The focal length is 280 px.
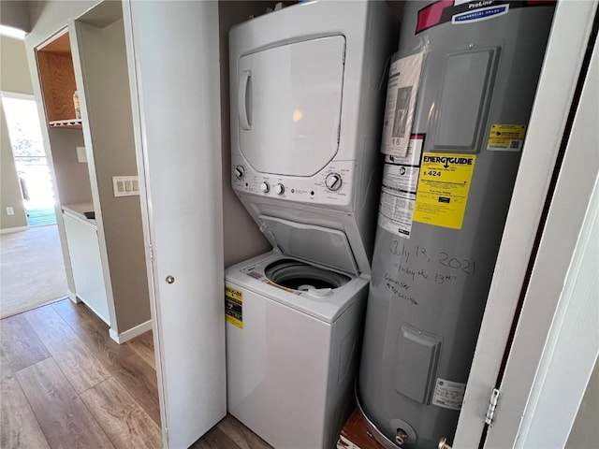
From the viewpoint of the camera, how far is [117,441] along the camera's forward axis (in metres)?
1.46

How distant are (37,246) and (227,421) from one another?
4272 millimetres

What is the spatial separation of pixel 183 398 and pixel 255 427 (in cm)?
45

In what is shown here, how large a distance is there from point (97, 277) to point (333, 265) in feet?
6.38

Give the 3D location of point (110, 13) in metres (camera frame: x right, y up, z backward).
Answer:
(-1.12, 1.25, -1.65)

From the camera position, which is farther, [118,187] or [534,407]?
[118,187]

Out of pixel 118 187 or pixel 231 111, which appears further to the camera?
pixel 118 187

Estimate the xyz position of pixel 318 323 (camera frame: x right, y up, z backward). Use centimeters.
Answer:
(7, -38, -108)

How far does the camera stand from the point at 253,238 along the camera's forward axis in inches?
64.6

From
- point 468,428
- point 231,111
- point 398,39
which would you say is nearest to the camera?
point 468,428

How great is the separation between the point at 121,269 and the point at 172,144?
1.50 metres

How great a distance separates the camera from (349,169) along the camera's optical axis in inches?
39.8

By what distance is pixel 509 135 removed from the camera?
0.71m

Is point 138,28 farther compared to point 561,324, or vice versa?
point 138,28

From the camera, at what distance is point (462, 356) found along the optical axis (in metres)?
0.88

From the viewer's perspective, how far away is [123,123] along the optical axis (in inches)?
77.4

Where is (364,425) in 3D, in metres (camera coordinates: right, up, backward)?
(0.28, -0.87, -1.20)

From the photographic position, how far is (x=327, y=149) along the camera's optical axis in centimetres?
104

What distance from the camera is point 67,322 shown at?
240cm

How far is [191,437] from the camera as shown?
1.41 m

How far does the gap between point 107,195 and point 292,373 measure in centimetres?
172

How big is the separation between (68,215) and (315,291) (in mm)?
2375

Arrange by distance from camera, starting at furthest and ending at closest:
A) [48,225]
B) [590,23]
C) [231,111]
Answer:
[48,225] → [231,111] → [590,23]
